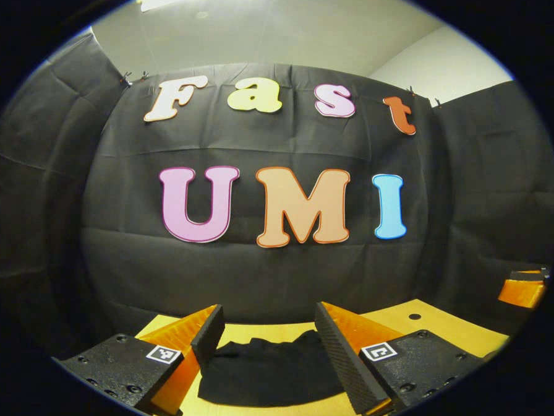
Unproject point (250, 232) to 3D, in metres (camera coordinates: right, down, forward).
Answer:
(-0.088, 0.092, 0.636)

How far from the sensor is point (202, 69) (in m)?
0.71

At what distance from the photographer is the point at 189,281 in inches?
23.17

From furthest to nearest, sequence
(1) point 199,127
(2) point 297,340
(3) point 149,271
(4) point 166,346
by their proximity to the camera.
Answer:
(1) point 199,127 → (3) point 149,271 → (2) point 297,340 → (4) point 166,346

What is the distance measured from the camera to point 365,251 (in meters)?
0.66

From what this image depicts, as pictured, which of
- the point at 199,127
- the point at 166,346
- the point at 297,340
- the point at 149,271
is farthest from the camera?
the point at 199,127

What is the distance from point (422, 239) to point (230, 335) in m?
0.86

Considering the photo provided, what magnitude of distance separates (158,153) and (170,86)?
0.44m

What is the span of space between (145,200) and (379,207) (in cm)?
88.9

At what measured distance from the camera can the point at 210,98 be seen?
0.69 meters

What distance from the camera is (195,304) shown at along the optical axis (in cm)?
57.4

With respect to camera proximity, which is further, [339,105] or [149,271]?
[339,105]

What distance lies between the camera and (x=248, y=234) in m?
0.64

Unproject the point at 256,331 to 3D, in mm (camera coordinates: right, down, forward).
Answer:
(-59, 444, 505)

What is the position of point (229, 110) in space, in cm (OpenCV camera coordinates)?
(-18.5, -44.6, 68.3)

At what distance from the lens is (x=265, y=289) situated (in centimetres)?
61.5

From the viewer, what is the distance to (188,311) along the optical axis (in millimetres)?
564

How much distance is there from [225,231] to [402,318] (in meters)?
0.71

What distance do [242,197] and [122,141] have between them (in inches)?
25.51

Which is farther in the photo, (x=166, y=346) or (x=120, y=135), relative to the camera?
(x=120, y=135)

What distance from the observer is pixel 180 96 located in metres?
0.68

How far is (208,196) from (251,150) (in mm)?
238

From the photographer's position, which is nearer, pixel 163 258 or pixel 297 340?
pixel 297 340
